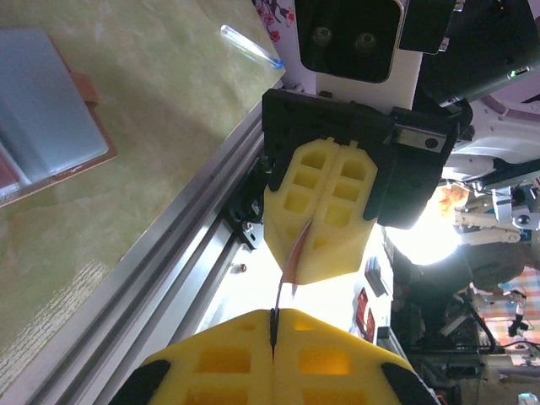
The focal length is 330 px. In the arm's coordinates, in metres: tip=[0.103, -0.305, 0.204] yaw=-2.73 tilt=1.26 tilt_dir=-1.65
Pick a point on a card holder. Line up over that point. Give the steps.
Card holder: at (42, 126)
Going straight down, the gripper lands at: (4, 337)
Offset right in the image ≈ -0.029 m (measured parallel to the ground, though from here the point appears right of the landing spot)
Offset up in the image ≈ 0.131 m
Image right, in the arm's axes = (cos(yaw), sin(yaw)) = (cos(-2.73), sin(-2.73)) = (-0.916, -0.400)
Image up, in the arm's axes = (-sin(yaw), cos(yaw)) = (0.400, -0.916)
Move = offset right * image right + offset up * image up = -0.029 * (-0.916, -0.400) + 0.131 * (0.400, -0.916) = (0.079, -0.108) m
New position = tip + move = (0.103, -0.305) + (0.079, -0.108) = (0.182, -0.413) m
Length of the move = sqrt(0.079^2 + (-0.108)^2) = 0.134 m
Already lined up (within 0.02 m)? 0.134 >= 0.02, so no
